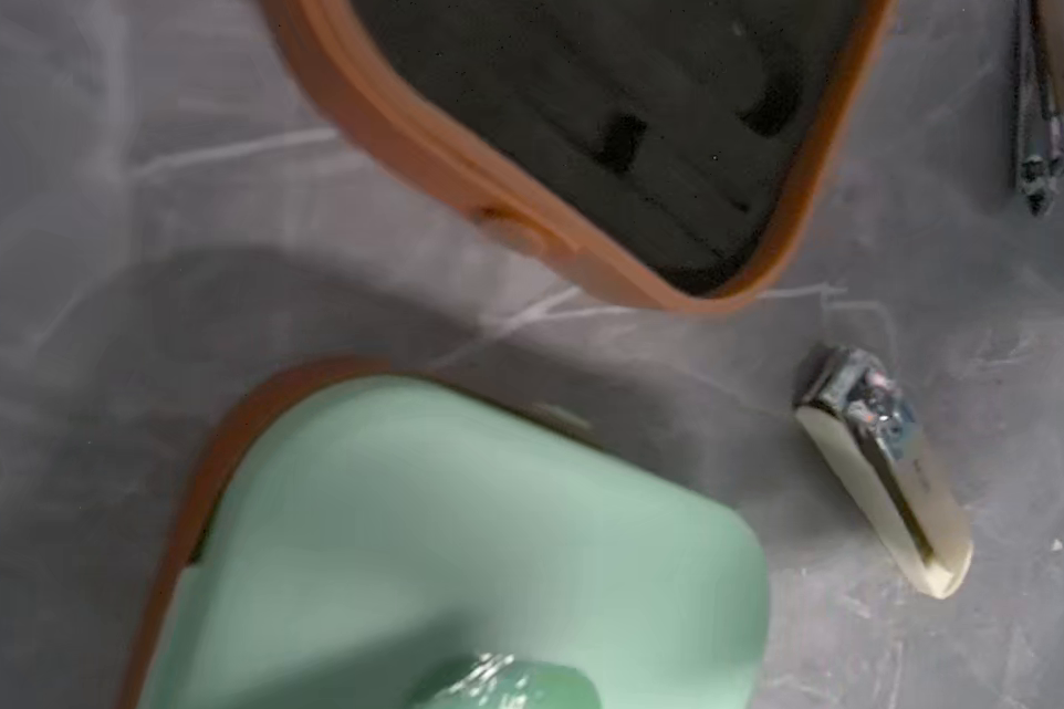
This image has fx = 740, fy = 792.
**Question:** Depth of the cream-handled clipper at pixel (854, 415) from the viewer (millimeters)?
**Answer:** About 167 mm

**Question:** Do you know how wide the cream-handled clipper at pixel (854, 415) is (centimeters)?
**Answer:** About 2 cm

